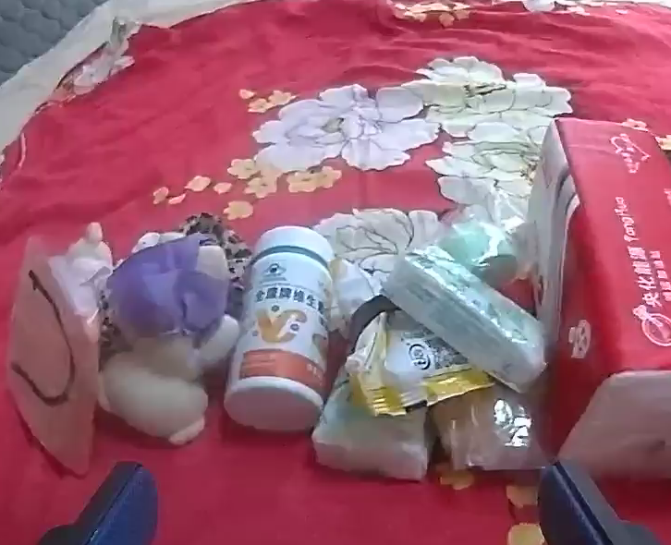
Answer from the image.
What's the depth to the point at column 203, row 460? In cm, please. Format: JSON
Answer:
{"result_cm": 26.9}
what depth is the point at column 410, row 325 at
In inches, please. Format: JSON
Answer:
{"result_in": 9.8}
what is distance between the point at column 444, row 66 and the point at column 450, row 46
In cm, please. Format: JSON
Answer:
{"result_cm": 4.8}
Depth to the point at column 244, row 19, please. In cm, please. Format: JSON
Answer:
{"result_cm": 69.6}
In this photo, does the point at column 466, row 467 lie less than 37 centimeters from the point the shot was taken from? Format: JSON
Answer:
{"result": true}
